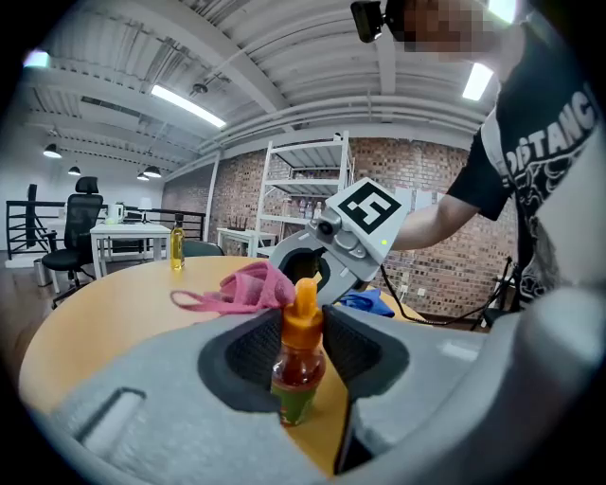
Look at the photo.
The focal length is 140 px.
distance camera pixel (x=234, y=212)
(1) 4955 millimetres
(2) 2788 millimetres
2
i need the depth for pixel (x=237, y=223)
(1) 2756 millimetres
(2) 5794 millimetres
1
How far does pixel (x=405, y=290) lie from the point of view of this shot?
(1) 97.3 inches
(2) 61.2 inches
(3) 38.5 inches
2
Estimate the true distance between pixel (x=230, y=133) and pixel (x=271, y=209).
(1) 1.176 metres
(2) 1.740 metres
2
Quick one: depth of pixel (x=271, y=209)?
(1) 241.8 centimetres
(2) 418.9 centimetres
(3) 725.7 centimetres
1
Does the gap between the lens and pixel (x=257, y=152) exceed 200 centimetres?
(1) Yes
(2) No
1
